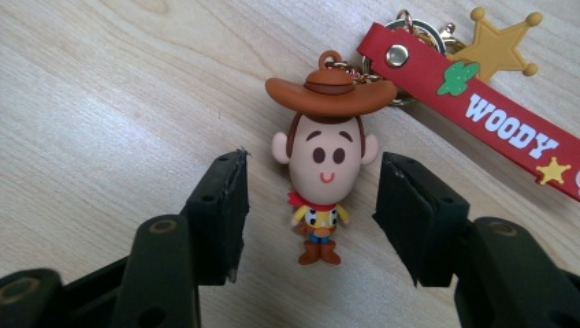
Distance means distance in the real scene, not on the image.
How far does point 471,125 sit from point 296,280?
0.09 meters

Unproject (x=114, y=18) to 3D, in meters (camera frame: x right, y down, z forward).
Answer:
(-0.066, -0.055, 0.111)

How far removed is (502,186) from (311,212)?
0.262ft

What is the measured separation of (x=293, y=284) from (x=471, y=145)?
0.09 meters

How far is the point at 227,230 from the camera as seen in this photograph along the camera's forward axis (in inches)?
2.90

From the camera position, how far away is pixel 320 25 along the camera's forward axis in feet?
0.36

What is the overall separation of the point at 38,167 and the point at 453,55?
0.16m

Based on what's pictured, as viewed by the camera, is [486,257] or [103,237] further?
[103,237]

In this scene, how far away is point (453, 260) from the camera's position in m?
0.07

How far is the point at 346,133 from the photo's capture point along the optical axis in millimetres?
93

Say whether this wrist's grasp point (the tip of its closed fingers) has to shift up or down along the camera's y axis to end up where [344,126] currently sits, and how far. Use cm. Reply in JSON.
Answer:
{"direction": "up", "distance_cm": 2.0}

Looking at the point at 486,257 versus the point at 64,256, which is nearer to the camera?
the point at 486,257

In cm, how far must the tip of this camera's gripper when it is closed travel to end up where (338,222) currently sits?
2.0

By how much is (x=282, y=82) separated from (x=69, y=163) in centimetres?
9.3

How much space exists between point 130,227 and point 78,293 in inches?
2.45

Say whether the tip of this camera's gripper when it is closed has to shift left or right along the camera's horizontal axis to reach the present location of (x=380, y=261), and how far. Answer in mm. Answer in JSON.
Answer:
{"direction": "right", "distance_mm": 29}

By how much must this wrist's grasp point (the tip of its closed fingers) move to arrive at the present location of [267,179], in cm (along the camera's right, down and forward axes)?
(-1.7, -0.2, 0.6)

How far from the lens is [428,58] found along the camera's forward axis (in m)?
0.10

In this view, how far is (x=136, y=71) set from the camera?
0.371 feet

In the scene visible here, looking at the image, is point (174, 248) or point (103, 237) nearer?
point (174, 248)

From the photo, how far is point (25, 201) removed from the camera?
0.12m

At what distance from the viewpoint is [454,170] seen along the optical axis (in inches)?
4.65

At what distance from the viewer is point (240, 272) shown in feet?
0.40

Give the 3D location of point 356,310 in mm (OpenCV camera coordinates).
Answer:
(28, 61, 124)

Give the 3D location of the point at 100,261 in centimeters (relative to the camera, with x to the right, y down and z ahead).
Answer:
(-7.7, 4.0, 12.1)
